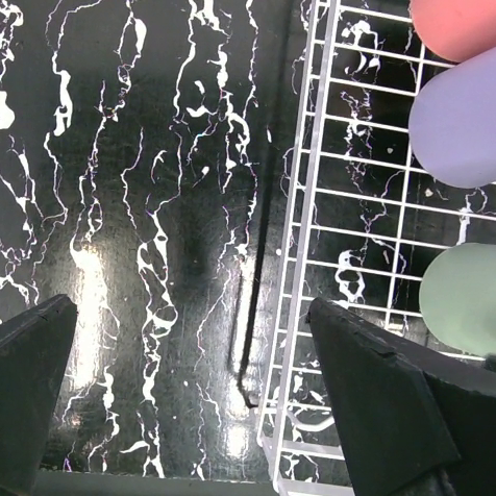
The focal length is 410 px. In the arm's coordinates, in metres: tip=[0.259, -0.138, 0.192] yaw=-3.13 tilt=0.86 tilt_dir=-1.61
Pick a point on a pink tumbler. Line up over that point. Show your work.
Pink tumbler: at (459, 30)
Spot straight below the gripper: (185, 275)
Gap right in the picture ≈ 0.179 m
Gap up in the picture ≈ 0.168 m
Picture right, in the arm's axes = (cos(yaw), sin(yaw)) = (cos(-3.13), sin(-3.13)) = (-1.000, -0.012)
Picture up, in the arm's axes = (-sin(yaw), cos(yaw)) = (0.012, -1.000)
Move = gap right · picture right + gap up · picture up = 0.179 · (-1.000, -0.012) + 0.168 · (0.012, -1.000) = (-0.177, -0.170) m
Target = tip + move = (0.259, -0.138) + (-0.177, -0.170) = (0.082, -0.308) m
Distance to move = √((-0.177)² + (-0.170)²) = 0.245 m
Lined up before moving (within 0.02 m)? 0.245 ≥ 0.02, so no
